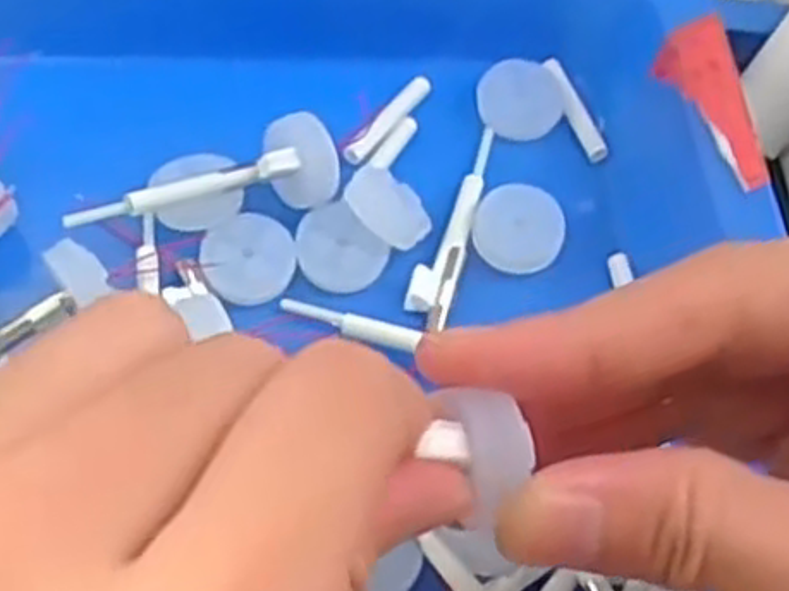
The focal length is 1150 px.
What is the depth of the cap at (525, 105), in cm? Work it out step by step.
Edges: (476, 100), (563, 100)
Real size ≈ 2.2 cm
Size in pixels = 563 − 476 = 87 px
Depth = focal length × real size / size in pixels = 1150 × 2.2 / 87 = 29.1 cm
